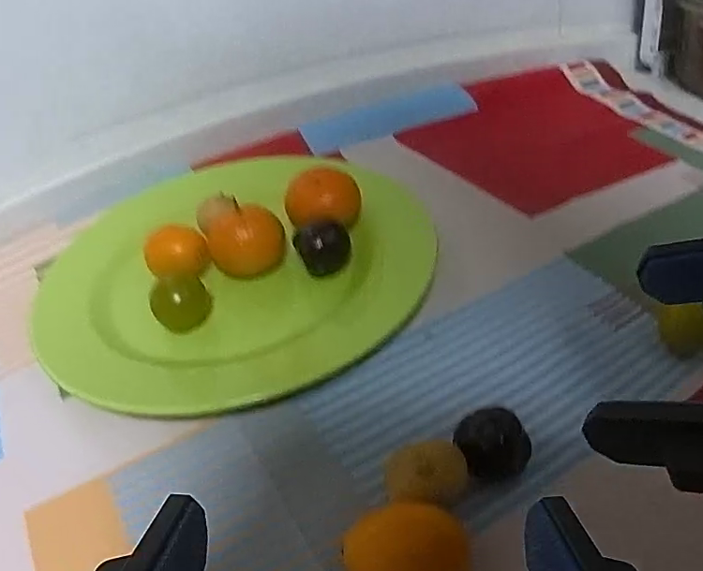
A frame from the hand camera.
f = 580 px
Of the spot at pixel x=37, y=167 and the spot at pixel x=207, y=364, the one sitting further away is the spot at pixel x=37, y=167.
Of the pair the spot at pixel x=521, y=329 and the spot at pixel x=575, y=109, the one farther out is the spot at pixel x=575, y=109.
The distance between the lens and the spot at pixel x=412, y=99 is 18.4 inches.
